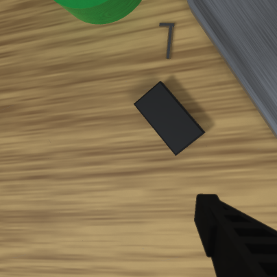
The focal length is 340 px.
1. sideways move needed to align with the tray at pixel x=272, y=35 in mm?
142 millimetres right
2. Should the gripper go up or down in the onboard camera view so it's aimed squarely at the hex key at pixel x=169, y=38?
up
3. lateral delta fingertips to the block at pixel x=168, y=118
(Unit: mm)
56 millimetres right
4. Determine the axial distance between the fingertips and the tray at pixel x=272, y=35. (Unit: mm)
180 millimetres
5. Tell me the gap between the fingertips and the roll of tape at pixel x=103, y=1. (Unit: mm)
202 millimetres
